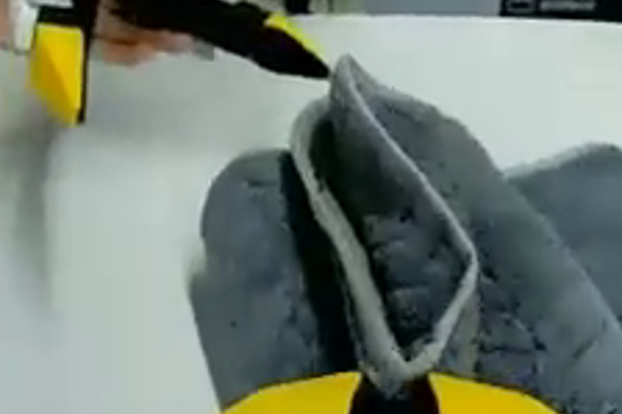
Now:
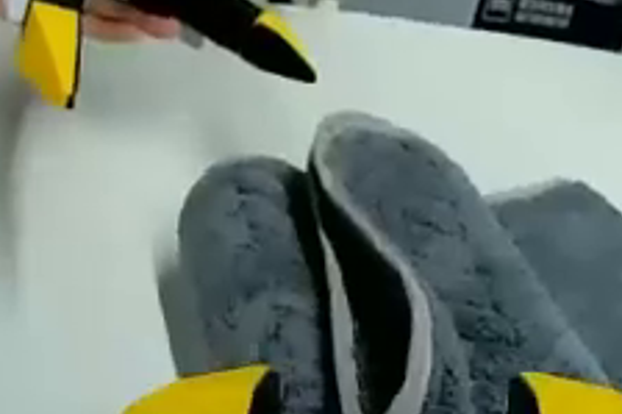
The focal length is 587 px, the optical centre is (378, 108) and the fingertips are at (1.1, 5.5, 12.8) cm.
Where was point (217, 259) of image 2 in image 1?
[237, 256]
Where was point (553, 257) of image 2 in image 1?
[587, 221]
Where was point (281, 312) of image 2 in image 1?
[296, 297]
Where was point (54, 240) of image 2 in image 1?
[85, 259]
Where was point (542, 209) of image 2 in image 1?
[572, 176]
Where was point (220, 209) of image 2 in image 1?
[236, 206]
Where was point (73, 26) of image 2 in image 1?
[78, 43]
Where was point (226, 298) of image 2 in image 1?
[246, 292]
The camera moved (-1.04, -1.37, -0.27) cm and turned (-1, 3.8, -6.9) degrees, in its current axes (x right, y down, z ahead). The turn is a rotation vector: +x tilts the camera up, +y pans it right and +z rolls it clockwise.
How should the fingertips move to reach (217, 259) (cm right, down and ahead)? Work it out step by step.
In image 1: (237, 256)
Lens distortion: too large to triangulate
Depth by eye ≈ 20.1 cm
Right of the camera ≈ -5.8 cm
Down from the camera ≈ 5.4 cm
From the fingertips = (right, down, depth) − fingertips = (-5.8, 5.4, 20.1) − (1.1, 5.5, 12.8) = (-6.9, -0.1, 7.3) cm
Between the fingers? no
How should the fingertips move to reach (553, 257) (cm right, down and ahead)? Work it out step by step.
In image 1: (587, 221)
Lens distortion: noticeable, but triangulation still works here
Without the rotation = (587, 221) rotated by (1, -3.8, 6.9) degrees = (530, 230)
Shift in y = 230 − 257 = -27 px
Pixels from centre = 230 − 108 = 122 px
Depth = (focal length × move down − pixels from centre × move ahead) / shift = (587 × (-1.37) − 122 × (-0.27)) / (-27) = (-804.19 − (-32.94)) / (-27) = -771.25 / (-27) = 28.6 cm
Right of the camera ≈ 9.0 cm
Down from the camera ≈ 7.6 cm
From the fingertips = (right, down, depth) − fingertips = (9.0, 7.6, 28.6) − (1.1, 5.5, 12.8) = (7.9, 2.1, 15.8) cm
Between the fingers? no
